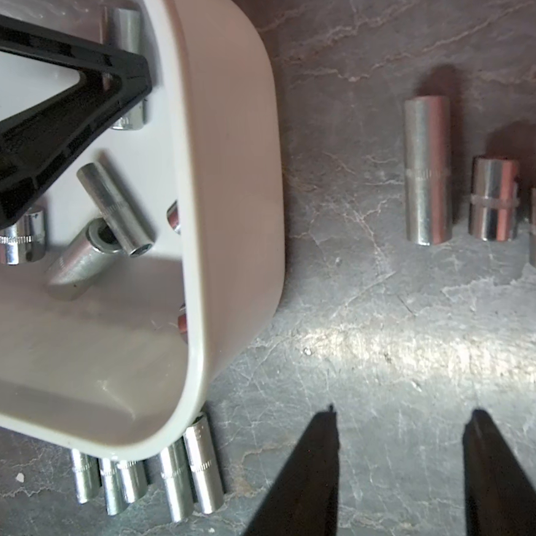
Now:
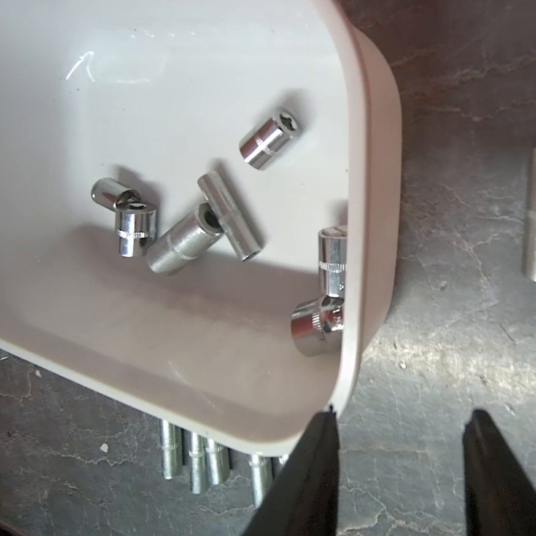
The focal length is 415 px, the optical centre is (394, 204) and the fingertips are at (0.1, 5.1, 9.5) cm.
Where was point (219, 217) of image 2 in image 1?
[102, 210]
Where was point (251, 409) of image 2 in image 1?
[130, 414]
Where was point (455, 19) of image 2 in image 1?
out of view
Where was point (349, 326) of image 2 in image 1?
[191, 303]
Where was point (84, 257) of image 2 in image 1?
out of view
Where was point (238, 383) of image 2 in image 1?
[126, 388]
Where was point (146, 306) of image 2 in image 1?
[38, 317]
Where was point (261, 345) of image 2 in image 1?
[157, 345]
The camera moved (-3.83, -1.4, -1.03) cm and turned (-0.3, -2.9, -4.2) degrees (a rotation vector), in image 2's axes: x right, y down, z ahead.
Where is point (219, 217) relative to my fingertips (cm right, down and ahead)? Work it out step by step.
Match in image 1: (102, 210)
Lens distortion: small
Without the rotation = (102, 210) rotated by (0.3, 2.9, 4.2) degrees = (133, 188)
Parallax in x = 133 - 219 = -86 px
Pixels from centre = 133 - 394 = -261 px
Depth = (focal length * move right - pixels from centre * move ahead) / parallax = (415 * (-3.83) - (-261) * (-1.03)) / (-86) = (-1589.45 - 268.83) / (-86) = -1858.28 / (-86) = 21.6 cm
Right of the camera = (x - centre x) * depth / focal length = (219 - 394) * 21.6 / 415 = -9.1 cm
Down from the camera = (y - centre y) * depth / focal length = (217 - 204) * 21.6 / 415 = 0.7 cm
From the fingertips = (right, down, depth) - fingertips = (-9.1, 0.7, 21.6) - (0.1, 5.1, 9.5) = (-9.2, -4.4, 12.1) cm
Between the fingers? no
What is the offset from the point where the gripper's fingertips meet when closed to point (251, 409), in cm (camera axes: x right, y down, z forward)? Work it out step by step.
Match in image 1: (130, 414)
Lens distortion: small
Without the rotation = (130, 414) rotated by (0.3, 2.9, 4.2) degrees = (145, 386)
Parallax in x = 145 - 251 = -106 px
Pixels from centre = 145 - 394 = -249 px
Depth = (focal length * move right - pixels from centre * move ahead) / parallax = (415 * (-3.83) - (-249) * (-1.03)) / (-106) = (-1589.45 - 256.47) / (-106) = -1845.92 / (-106) = 17.4 cm
Right of the camera: about -6.0 cm
Down from the camera: about 8.1 cm
From the fingertips = (right, down, depth) - fingertips = (-6.0, 8.1, 17.4) - (0.1, 5.1, 9.5) = (-6.1, 3.0, 7.9) cm
Between the fingers? no
